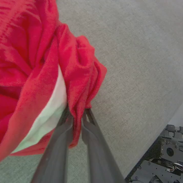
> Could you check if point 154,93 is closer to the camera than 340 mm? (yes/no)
Yes.
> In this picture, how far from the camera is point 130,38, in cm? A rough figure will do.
21
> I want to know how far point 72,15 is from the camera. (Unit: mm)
182
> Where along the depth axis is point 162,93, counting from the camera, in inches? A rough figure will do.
8
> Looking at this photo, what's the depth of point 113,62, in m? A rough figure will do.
0.18
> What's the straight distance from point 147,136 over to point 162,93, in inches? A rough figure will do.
3
